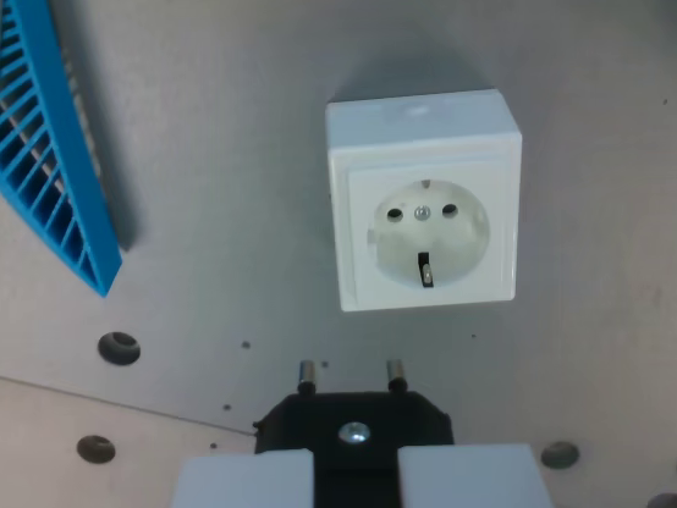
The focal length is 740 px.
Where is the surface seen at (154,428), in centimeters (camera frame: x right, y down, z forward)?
(-8.6, 8.2, 34.6)

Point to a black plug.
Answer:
(353,418)

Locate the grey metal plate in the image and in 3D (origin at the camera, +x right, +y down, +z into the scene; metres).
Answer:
[213,127], at (-0.047, -0.047, 0.278)

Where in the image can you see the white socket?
[424, 206]

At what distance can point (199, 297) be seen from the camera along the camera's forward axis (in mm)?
312

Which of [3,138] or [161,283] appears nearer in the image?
[3,138]

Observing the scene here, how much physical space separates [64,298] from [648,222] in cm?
24.1

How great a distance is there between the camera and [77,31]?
262 mm

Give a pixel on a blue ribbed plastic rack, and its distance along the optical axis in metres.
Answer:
[48, 152], 0.249 metres

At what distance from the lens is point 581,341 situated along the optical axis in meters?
0.322

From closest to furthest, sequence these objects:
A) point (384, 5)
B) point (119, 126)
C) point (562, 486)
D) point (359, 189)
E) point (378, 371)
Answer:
point (359, 189) → point (384, 5) → point (119, 126) → point (378, 371) → point (562, 486)

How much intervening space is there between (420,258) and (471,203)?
3.0cm

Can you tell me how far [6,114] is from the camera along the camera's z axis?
0.245m

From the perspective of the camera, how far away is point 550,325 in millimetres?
318

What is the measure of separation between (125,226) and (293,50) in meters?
0.098

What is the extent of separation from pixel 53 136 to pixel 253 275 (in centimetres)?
9.8

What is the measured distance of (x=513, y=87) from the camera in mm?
271

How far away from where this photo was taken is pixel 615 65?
267 millimetres

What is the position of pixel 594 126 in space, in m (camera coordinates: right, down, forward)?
(0.095, -0.047, 0.277)

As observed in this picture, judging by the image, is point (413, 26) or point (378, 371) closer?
point (413, 26)

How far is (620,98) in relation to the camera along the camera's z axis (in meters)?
0.272
